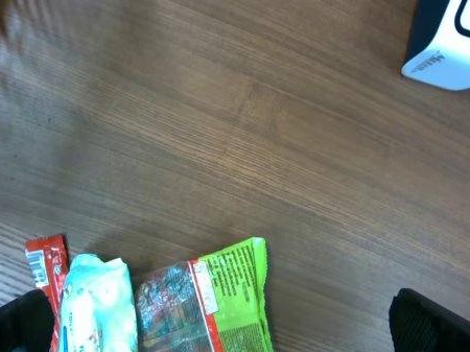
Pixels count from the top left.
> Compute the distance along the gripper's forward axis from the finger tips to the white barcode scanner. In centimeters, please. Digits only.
28.4
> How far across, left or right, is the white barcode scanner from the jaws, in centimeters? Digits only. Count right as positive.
23.4
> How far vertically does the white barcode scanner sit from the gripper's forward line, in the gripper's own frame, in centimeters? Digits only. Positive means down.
-6.5
